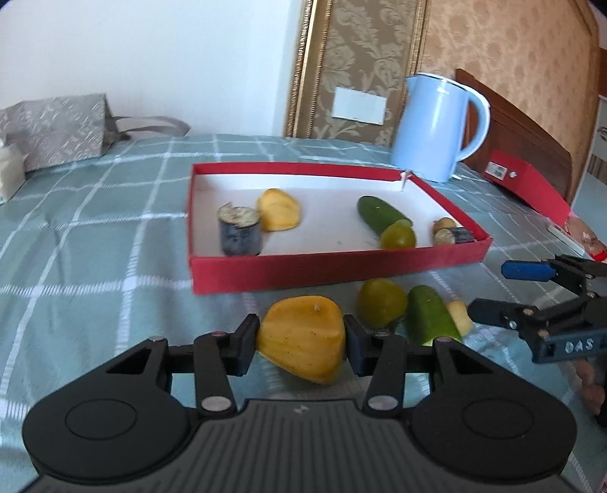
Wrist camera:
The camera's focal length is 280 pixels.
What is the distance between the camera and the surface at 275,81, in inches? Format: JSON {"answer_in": 27.3}
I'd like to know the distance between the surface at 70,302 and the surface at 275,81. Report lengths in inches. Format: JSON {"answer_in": 29.7}
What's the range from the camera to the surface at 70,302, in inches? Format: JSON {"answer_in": 6.1}
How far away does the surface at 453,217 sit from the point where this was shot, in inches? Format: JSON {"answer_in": 13.0}
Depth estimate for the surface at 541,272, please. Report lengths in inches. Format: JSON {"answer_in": 7.1}
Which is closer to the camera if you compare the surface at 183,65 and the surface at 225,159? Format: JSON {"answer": "surface at 225,159"}
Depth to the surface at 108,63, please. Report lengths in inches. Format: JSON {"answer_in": 19.3}
